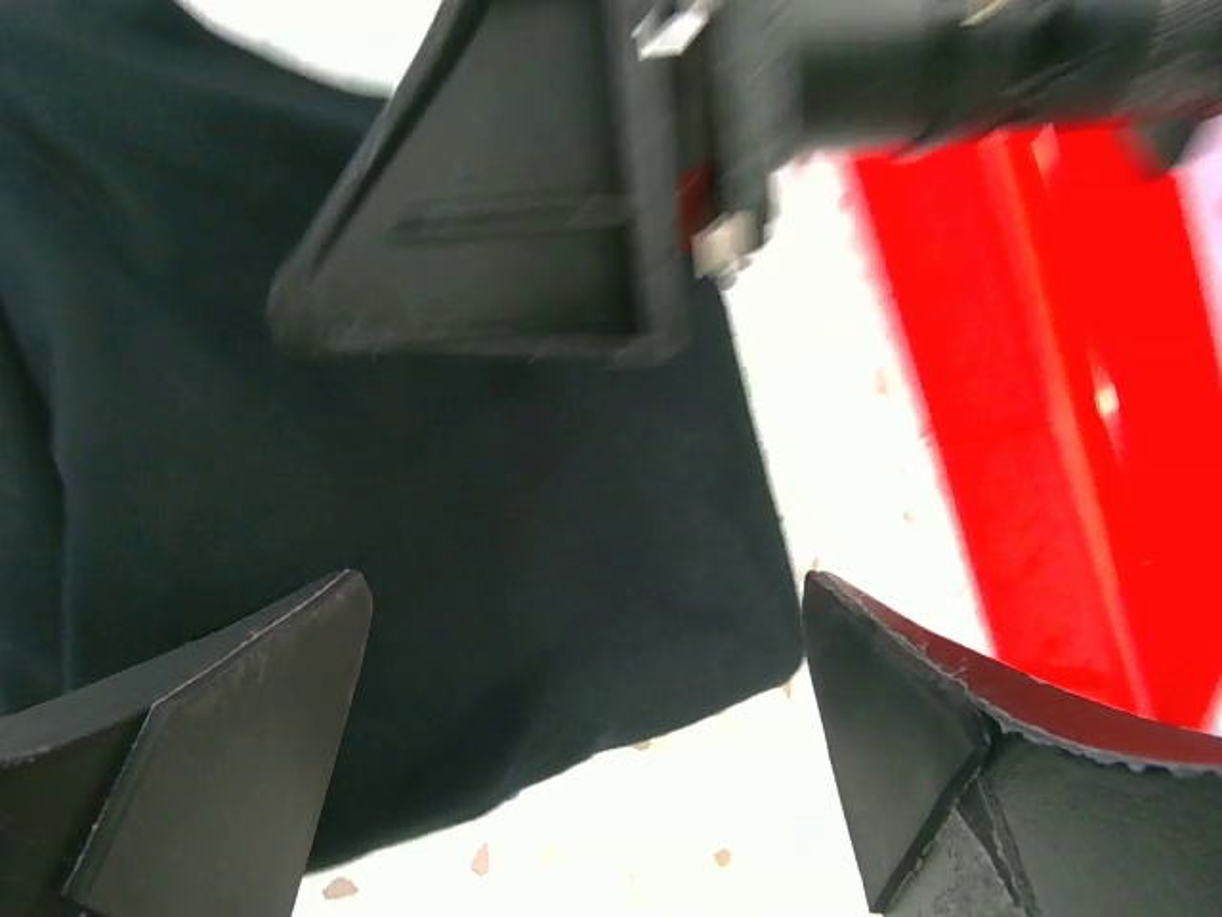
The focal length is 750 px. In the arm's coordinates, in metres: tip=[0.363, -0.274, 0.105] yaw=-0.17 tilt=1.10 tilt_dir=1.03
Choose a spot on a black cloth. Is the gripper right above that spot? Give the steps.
Black cloth: pixel (562, 533)
Where the gripper would land: (424, 581)
Error right in the picture ~ 0.046 m
Error up in the picture ~ 0.015 m
Picture right, in the arm's axes = (cos(yaw), sin(yaw)) = (cos(-0.17), sin(-0.17)) = (0.986, -0.169)
Picture up, in the arm's axes = (-sin(yaw), cos(yaw)) = (0.169, 0.986)
Move = error right * picture right + error up * picture up = 0.046 * (0.986, -0.169) + 0.015 * (0.169, 0.986) = (0.048, 0.007) m
Target = tip + move = (0.363, -0.274) + (0.048, 0.007) = (0.411, -0.267) m
Length of the move = sqrt(0.048**2 + 0.007**2) = 0.049 m
Lined up (within 0.02 m)? 0.049 >= 0.02, so no
